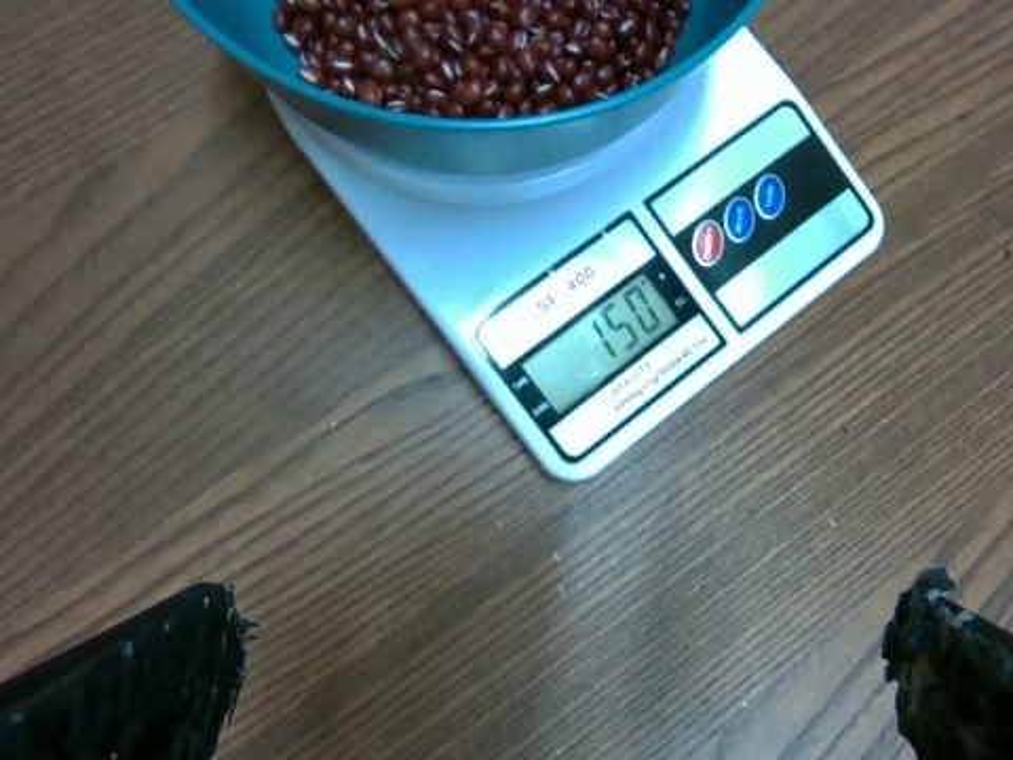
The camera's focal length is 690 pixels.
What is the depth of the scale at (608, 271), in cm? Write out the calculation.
Real size ≈ 15.1 cm
Edges: (416, 299), (756, 41)
Apparent size = √((756 - 416)² + (299 - 41)²) = 427 px
Depth = focal length × real size / apparent size = 690 × 15.1 / 427 = 24.4 cm
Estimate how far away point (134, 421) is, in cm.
22.4
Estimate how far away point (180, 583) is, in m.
0.218
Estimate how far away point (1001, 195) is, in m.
0.269
